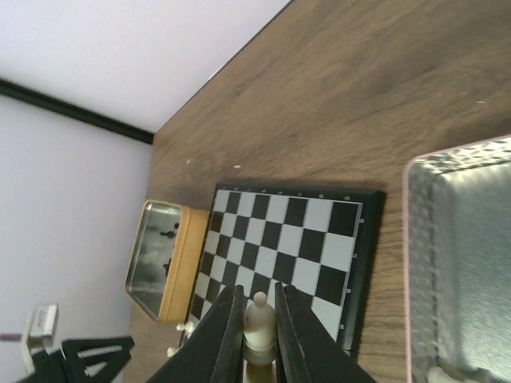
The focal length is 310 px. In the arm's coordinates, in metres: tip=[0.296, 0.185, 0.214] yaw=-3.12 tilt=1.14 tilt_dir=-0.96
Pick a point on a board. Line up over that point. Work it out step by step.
Board: pixel (304, 237)
Going straight down, the gripper lands at: (481, 318)
Gap right in the image ≈ -0.138 m
Gap up in the image ≈ 0.082 m
Image right, in the arm's axes = (cos(yaw), sin(yaw)) = (cos(-3.12), sin(-3.12)) = (-1.000, -0.022)
Image up, in the arm's axes = (-sin(yaw), cos(yaw)) = (0.022, -1.000)
Move = gap right × image right + gap up × image up = -0.138 × (-1.000, -0.022) + 0.082 × (0.022, -1.000) = (0.140, -0.079) m
Target = tip + move = (0.296, 0.185) + (0.140, -0.079) = (0.436, 0.106) m
Length of the move = √(0.140² + (-0.079)²) = 0.161 m
Lined up already (within 0.02 m)? 0.161 ≥ 0.02, so no
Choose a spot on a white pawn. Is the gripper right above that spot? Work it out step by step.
White pawn: pixel (259, 321)
Going straight down, the gripper lands at: (481, 318)
Gap right in the image ≈ 0.010 m, after correcting for the viewing angle (in raw pixels, the point is left of the landing spot)
Gap up in the image ≈ -0.005 m
Image right, in the arm's axes = (cos(yaw), sin(yaw)) = (cos(-3.12), sin(-3.12)) = (-1.000, -0.022)
Image up, in the arm's axes = (-sin(yaw), cos(yaw)) = (0.022, -1.000)
Move = gap right × image right + gap up × image up = 0.010 × (-1.000, -0.022) + (-0.005) × (0.022, -1.000) = (-0.010, 0.005) m
Target = tip + move = (0.296, 0.185) + (-0.010, 0.005) = (0.286, 0.190) m
Length of the move = √((-0.010)² + 0.005²) = 0.011 m
Lined up (within 0.02 m)? 0.011 < 0.02, so yes
